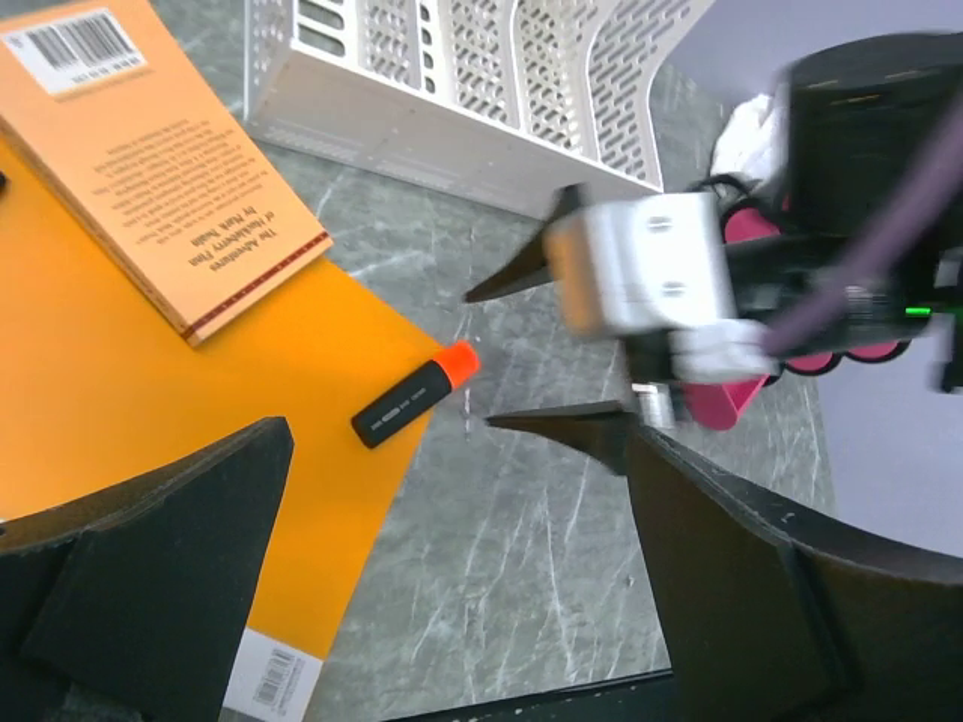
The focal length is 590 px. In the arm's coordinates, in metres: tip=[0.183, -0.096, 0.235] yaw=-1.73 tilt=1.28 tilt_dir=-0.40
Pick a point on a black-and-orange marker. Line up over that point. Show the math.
Black-and-orange marker: at (456, 364)
Spot straight below the gripper: (211, 496)
Offset right in the image ~ 0.145 m
Offset up in the image ~ 0.100 m
Image right, in the arm's axes = (cos(yaw), sin(yaw)) = (cos(-1.73), sin(-1.73)) = (-0.159, -0.987)
Image up, in the arm's axes = (-sin(yaw), cos(yaw)) = (0.987, -0.159)
Move = offset right * image right + offset up * image up = 0.145 * (-0.159, -0.987) + 0.100 * (0.987, -0.159) = (0.076, -0.159) m
Goal = tip + move = (0.183, -0.096) + (0.076, -0.159) = (0.259, -0.255) m
Distance to move = sqrt(0.076**2 + (-0.159)**2) = 0.176 m
Lined up to begin with (within 0.02 m)? 0.176 >= 0.02, so no
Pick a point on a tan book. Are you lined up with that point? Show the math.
Tan book: at (109, 109)
Spot straight below the gripper: (211, 496)
Offset right in the image ~ -0.086 m
Offset up in the image ~ 0.192 m
Image right, in the arm's axes = (cos(yaw), sin(yaw)) = (cos(-1.73), sin(-1.73)) = (-0.159, -0.987)
Image up, in the arm's axes = (-sin(yaw), cos(yaw)) = (0.987, -0.159)
Move = offset right * image right + offset up * image up = -0.086 * (-0.159, -0.987) + 0.192 * (0.987, -0.159) = (0.203, 0.054) m
Goal = tip + move = (0.183, -0.096) + (0.203, 0.054) = (0.386, -0.042) m
Distance to move = sqrt(0.203**2 + 0.054**2) = 0.210 m
Lined up (within 0.02 m)? 0.210 >= 0.02, so no
